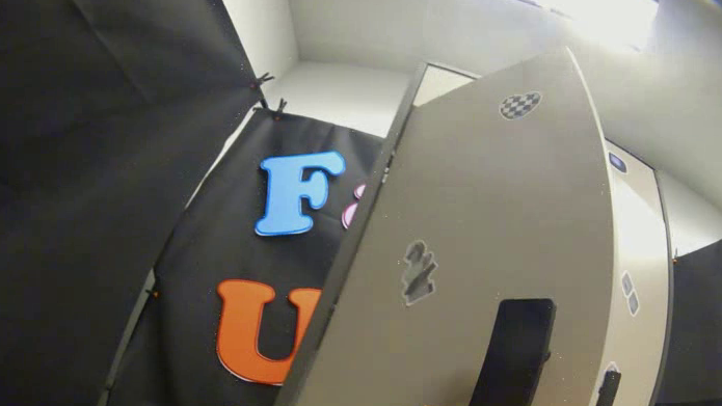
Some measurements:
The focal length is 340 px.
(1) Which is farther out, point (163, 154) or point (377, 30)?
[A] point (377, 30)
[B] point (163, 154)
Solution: A
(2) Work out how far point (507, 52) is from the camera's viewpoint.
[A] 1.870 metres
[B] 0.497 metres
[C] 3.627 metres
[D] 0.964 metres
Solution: A
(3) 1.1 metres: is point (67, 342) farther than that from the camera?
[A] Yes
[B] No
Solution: B
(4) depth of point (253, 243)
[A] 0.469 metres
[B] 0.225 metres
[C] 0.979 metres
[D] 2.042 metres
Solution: C
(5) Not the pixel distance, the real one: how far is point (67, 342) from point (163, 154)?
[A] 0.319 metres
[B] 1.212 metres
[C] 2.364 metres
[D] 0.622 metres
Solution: D
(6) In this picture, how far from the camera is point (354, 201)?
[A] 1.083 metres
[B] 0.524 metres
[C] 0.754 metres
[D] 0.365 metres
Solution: A
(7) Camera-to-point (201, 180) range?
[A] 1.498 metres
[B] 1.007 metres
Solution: B
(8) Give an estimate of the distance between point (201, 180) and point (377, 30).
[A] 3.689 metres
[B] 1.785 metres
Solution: B
